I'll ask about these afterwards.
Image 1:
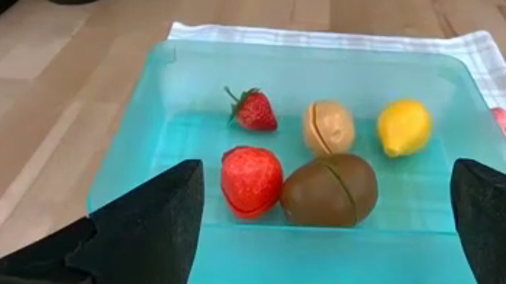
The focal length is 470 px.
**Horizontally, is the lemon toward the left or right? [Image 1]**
right

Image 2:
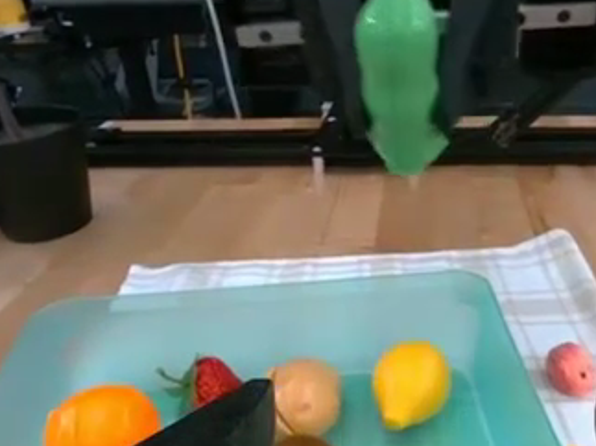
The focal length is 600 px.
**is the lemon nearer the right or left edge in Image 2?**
right

